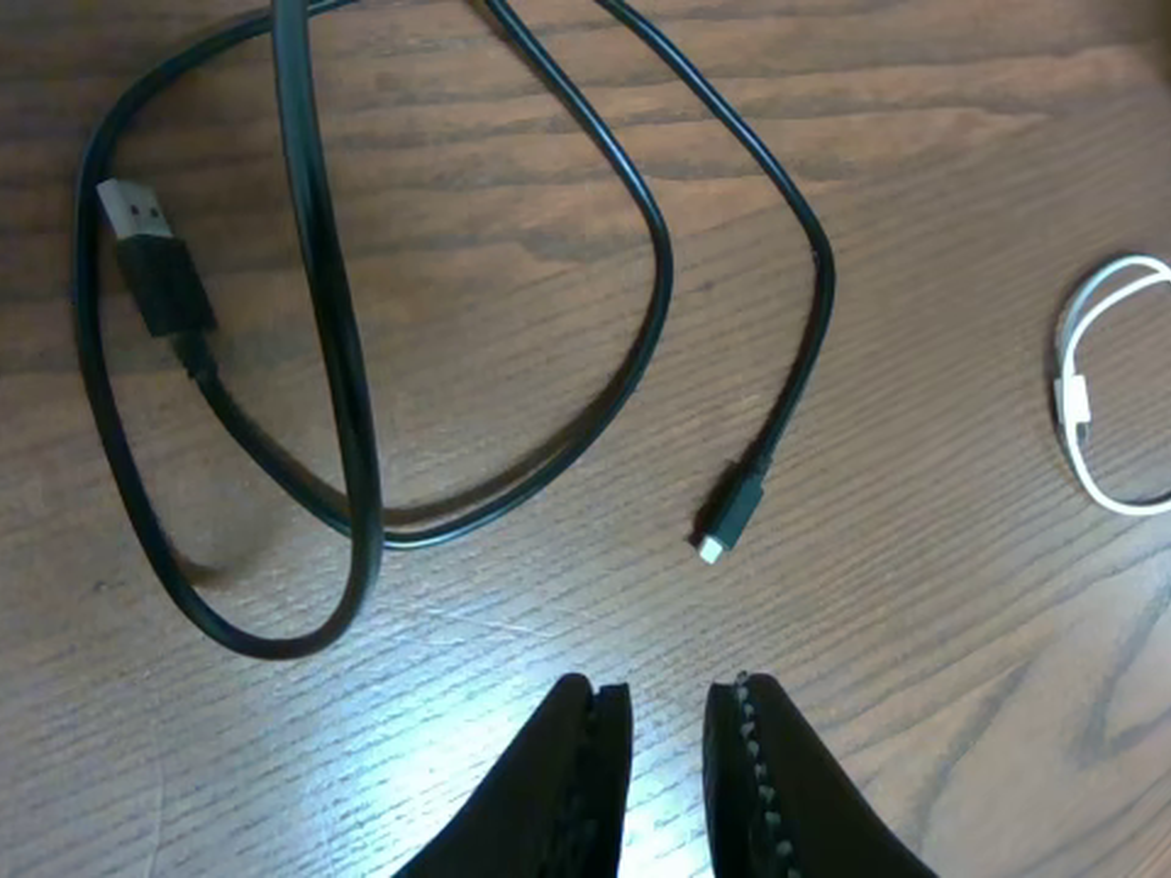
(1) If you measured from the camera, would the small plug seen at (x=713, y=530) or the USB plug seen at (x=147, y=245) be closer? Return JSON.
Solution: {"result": "USB plug"}
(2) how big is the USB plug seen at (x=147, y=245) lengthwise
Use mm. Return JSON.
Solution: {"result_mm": 33}
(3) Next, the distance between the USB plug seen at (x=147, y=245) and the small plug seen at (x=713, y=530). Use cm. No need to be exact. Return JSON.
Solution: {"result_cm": 15}
